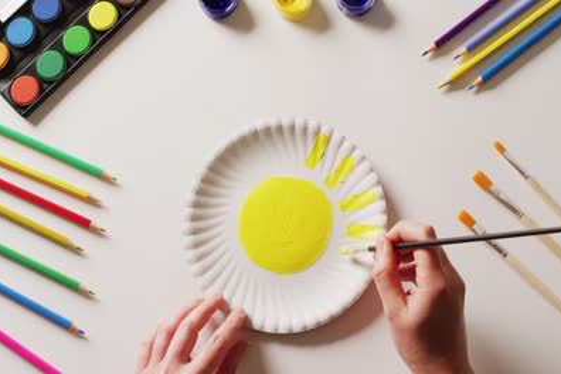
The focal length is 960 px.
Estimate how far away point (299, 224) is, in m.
0.924
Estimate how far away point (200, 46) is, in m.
0.969
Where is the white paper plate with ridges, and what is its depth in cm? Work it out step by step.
Position in the image: (252, 264)
Edge pixels: (261, 329), (306, 122)
Size in the image = sqrt((306 - 261)^2 + (329 - 122)^2) = 212 px
True size ≈ 20.5 cm
Distance from the camera = focal length * true size / size in the image = 960 * 20.5 / 212 = 92.8 cm
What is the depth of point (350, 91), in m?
0.946
